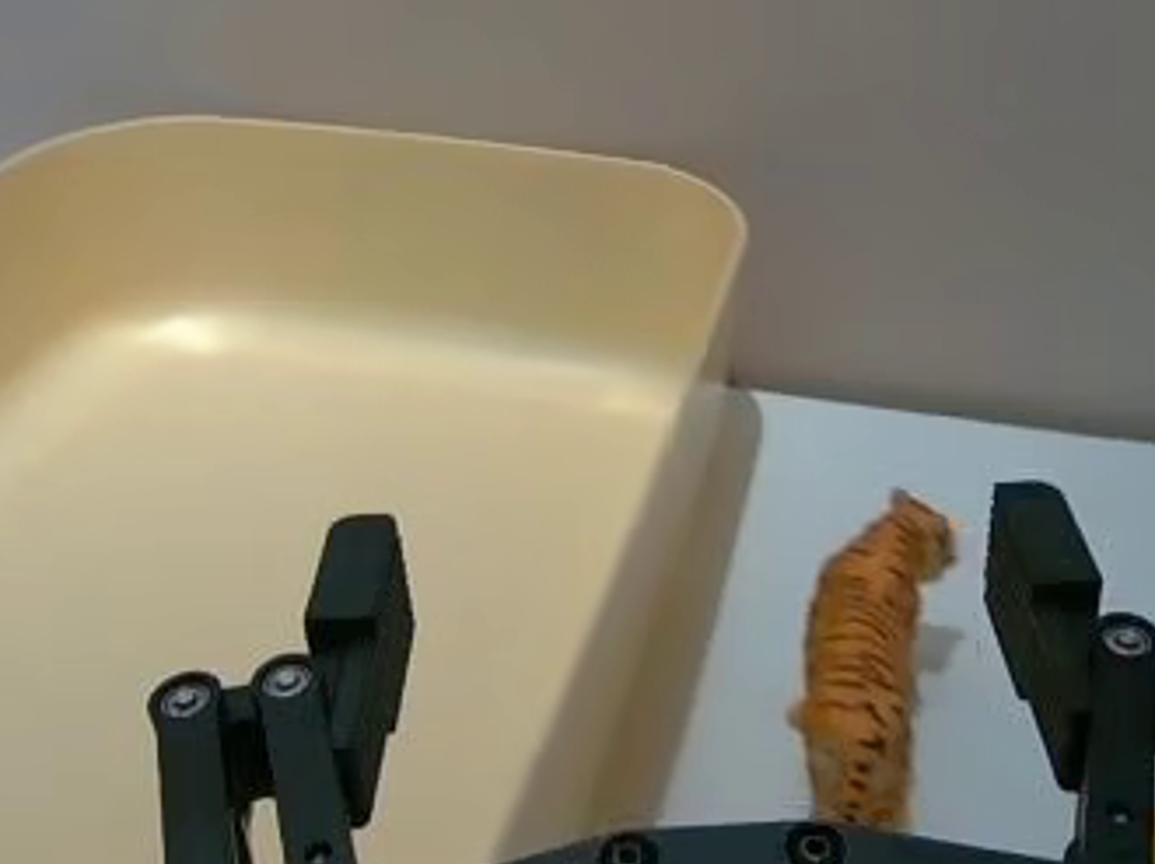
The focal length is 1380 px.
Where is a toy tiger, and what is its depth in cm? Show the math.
Pixel: (859, 652)
Endpoints: (807, 646), (914, 664)
Span in pixels = sqrt((914 - 807)^2 + (664 - 646)^2) = 109 px
True span: about 2.4 cm
Distance from the camera = focal length * true span / span in pixels = 1380 * 2.4 / 109 = 30.4 cm
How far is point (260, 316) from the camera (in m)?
0.50
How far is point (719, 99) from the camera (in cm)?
44.0
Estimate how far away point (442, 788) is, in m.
0.34
